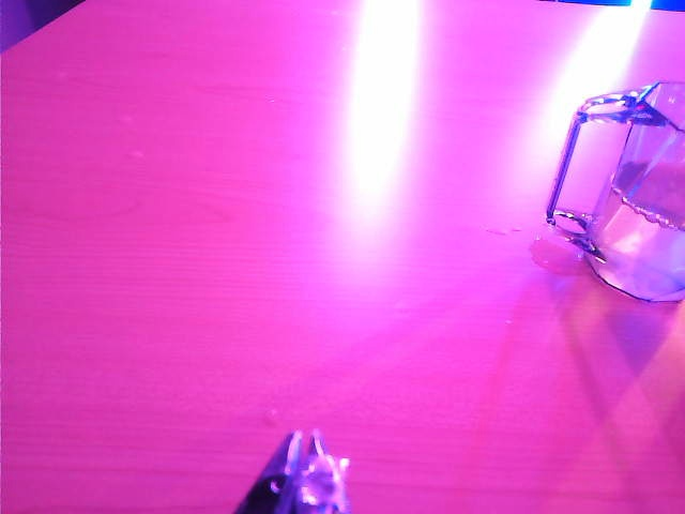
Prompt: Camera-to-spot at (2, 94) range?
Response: Around 43.3 cm.

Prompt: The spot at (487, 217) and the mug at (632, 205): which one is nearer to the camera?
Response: The mug at (632, 205).

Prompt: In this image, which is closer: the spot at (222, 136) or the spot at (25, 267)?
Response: The spot at (25, 267).

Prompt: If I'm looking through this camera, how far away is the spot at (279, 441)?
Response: Around 20.9 cm.

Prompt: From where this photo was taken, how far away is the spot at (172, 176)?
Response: Around 35.3 cm.

